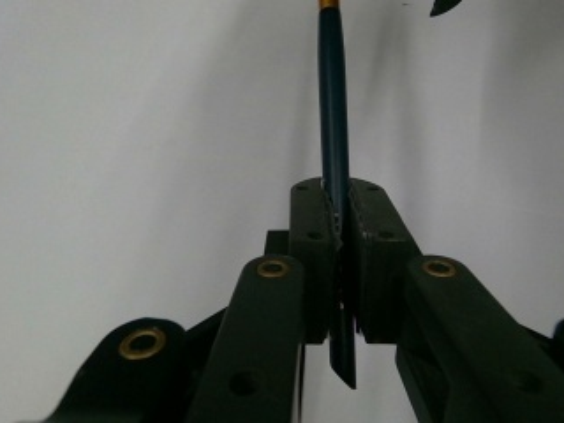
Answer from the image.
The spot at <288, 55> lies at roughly 20.7 cm from the camera.
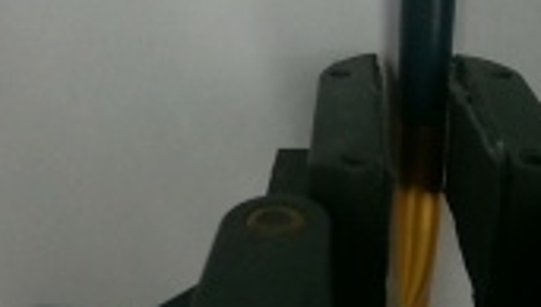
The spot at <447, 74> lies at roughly 8.7 cm from the camera.
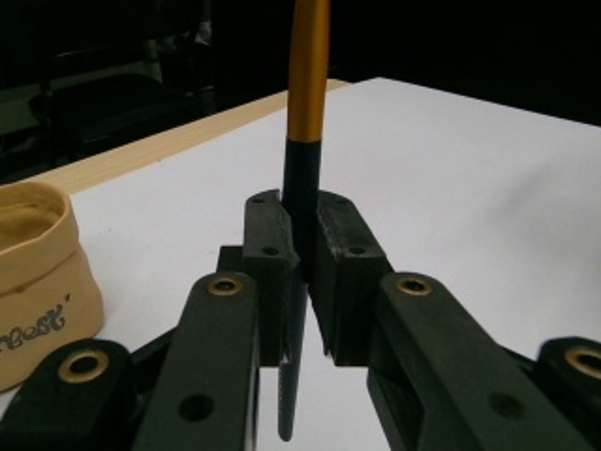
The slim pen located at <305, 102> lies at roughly 9.1 cm from the camera.
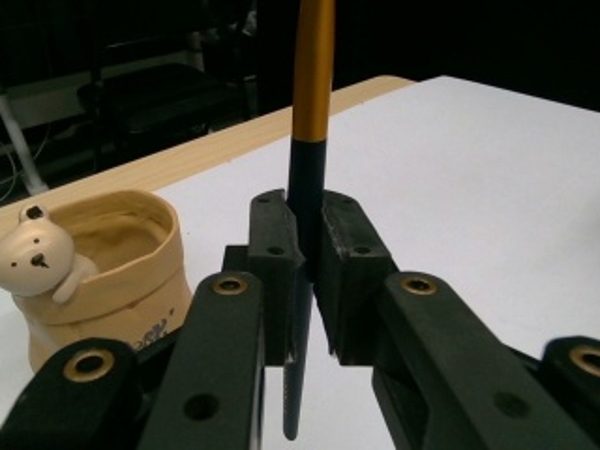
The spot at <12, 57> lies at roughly 142.0 cm from the camera.
